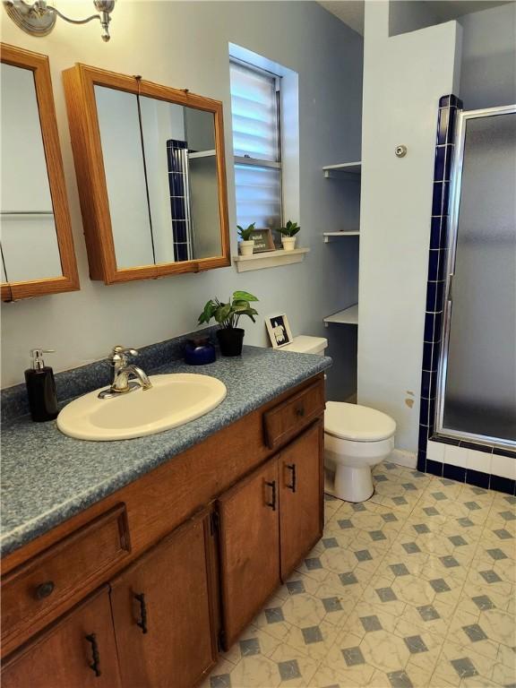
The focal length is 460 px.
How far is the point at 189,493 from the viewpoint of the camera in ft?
4.00

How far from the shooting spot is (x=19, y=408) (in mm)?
1303

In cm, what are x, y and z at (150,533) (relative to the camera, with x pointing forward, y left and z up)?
(111, 26, -46)

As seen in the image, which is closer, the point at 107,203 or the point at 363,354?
the point at 107,203

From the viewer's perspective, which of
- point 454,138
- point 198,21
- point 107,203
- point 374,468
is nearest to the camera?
point 107,203

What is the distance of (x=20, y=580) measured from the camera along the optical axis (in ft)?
2.72

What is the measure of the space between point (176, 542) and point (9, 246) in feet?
2.93

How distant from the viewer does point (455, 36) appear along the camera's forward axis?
81.4 inches

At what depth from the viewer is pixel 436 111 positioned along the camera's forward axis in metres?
2.18

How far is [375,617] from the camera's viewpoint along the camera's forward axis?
5.38 ft

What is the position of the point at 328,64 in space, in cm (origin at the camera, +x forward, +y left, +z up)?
(271, -41, 165)

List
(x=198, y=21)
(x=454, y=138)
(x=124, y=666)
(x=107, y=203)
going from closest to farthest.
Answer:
(x=124, y=666) < (x=107, y=203) < (x=198, y=21) < (x=454, y=138)

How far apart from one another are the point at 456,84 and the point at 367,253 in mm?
880

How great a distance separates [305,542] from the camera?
6.01ft

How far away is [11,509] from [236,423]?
64 cm

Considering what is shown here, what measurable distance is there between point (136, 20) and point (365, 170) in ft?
4.33

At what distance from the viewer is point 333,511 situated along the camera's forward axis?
2234mm

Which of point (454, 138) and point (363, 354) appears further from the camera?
point (363, 354)

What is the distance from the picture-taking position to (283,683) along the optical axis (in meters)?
1.42

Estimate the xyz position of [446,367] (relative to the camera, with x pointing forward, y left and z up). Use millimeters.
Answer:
(2436, -996, -125)

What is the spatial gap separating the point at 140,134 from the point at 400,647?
191 cm

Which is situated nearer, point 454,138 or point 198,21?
point 198,21

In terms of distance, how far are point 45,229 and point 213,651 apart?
133 cm
